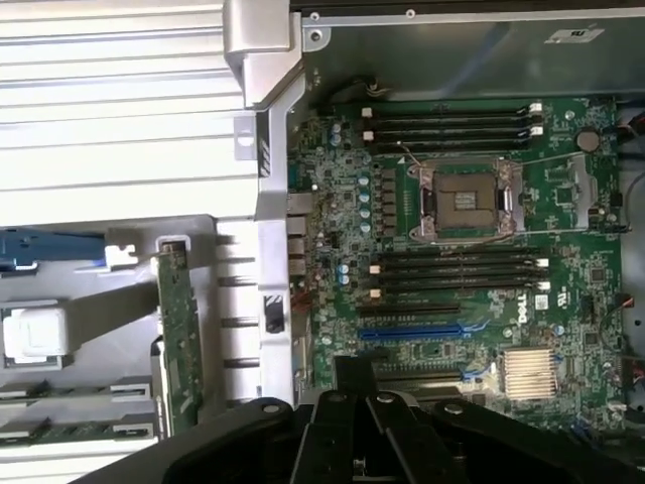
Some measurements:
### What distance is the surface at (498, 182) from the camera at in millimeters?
~353 mm

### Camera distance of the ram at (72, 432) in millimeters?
~367 mm

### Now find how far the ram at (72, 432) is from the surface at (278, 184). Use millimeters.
~329 mm

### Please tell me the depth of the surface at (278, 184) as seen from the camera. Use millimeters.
~223 mm

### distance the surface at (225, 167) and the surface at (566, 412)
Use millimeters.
~391 mm

